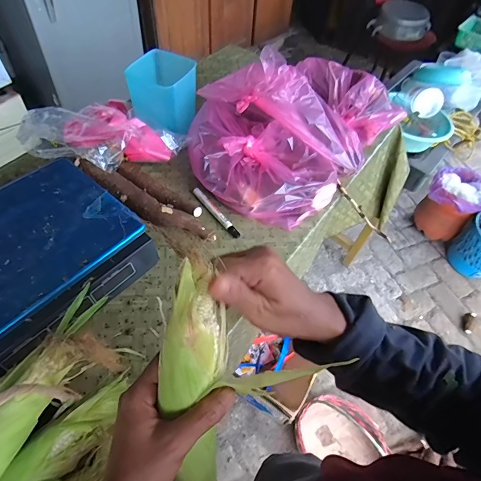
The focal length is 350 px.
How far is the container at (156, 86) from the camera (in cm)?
75.8
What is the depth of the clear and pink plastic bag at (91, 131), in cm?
69.7
